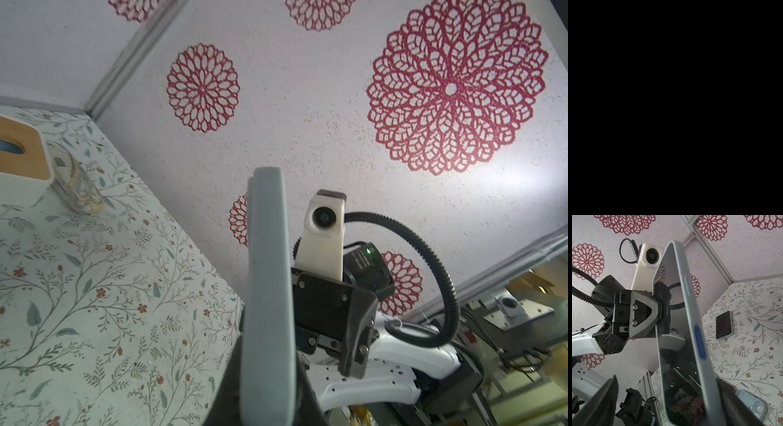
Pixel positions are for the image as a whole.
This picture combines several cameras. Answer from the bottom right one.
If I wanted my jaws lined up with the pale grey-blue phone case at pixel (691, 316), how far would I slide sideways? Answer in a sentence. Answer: The side offset from the fingertips to the pale grey-blue phone case at pixel (691, 316) works out to 0.020 meters to the right.
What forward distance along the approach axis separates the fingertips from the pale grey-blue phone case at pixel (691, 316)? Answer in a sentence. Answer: The gripper's remaining advance to be level with the pale grey-blue phone case at pixel (691, 316) is 0.022 meters.
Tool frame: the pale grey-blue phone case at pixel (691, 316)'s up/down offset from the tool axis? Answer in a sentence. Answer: Seen from the wrist camera, the pale grey-blue phone case at pixel (691, 316) sits off the gripper axis vertically, at 0.039 meters up.
